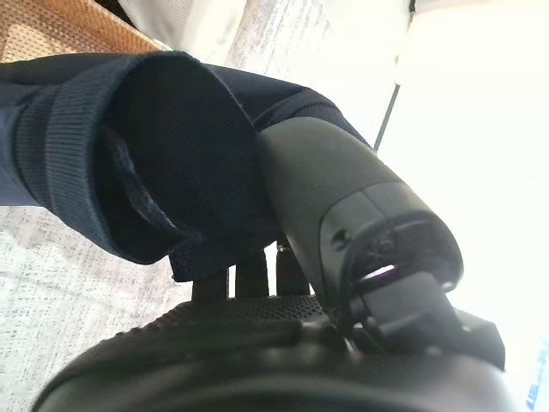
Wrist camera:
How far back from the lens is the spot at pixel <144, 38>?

47.9 cm

